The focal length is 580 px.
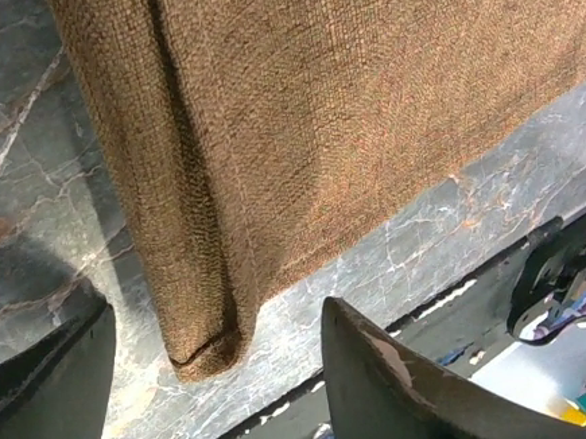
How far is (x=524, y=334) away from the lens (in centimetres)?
40.0

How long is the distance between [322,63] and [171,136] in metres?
0.045

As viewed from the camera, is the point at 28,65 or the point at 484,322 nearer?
the point at 28,65

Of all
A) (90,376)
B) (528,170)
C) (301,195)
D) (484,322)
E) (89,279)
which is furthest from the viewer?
(484,322)

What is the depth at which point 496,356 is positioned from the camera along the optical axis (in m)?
0.414

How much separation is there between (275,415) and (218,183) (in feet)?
0.485

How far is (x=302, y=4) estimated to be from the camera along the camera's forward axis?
12.6 cm

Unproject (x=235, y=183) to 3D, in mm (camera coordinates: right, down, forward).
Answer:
(-14, -8, 136)

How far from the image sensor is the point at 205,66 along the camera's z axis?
11.2 cm

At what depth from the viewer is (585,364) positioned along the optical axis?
0.699 meters

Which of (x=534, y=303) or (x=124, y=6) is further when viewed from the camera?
(x=534, y=303)

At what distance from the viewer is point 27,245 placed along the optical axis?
0.119m

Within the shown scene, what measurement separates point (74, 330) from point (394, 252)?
14.7 cm

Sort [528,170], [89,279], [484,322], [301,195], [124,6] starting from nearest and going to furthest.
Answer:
[124,6] → [89,279] → [301,195] → [528,170] → [484,322]

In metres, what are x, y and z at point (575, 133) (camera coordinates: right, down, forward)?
(0.131, -0.040, 0.292)

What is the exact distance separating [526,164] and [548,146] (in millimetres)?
16

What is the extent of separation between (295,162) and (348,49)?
3.0 centimetres

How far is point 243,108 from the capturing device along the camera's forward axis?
0.417 ft

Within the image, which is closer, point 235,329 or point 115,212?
point 115,212

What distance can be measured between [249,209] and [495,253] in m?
0.201

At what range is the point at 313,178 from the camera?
0.162 meters

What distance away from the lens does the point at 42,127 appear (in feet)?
0.353

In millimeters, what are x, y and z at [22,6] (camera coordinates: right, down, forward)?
(-46, -36, 94)
